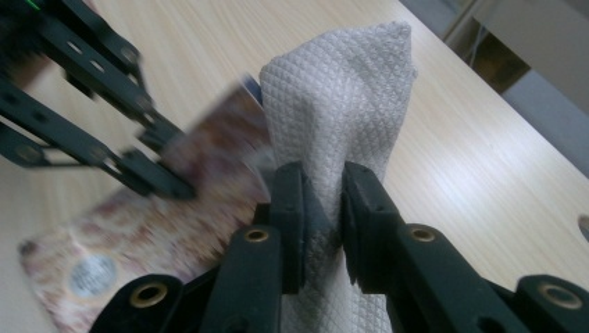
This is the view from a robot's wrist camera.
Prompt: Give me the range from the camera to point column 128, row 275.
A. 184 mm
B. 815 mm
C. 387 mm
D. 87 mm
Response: A.

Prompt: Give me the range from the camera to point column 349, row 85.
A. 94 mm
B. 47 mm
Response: A.

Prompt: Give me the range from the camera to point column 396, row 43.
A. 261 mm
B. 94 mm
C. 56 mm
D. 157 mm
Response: B.

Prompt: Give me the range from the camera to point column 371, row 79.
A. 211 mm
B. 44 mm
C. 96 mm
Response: C.

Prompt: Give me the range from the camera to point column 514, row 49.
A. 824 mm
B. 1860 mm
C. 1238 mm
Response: C.

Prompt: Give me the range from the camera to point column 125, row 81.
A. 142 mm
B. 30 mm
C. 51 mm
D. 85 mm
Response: A.

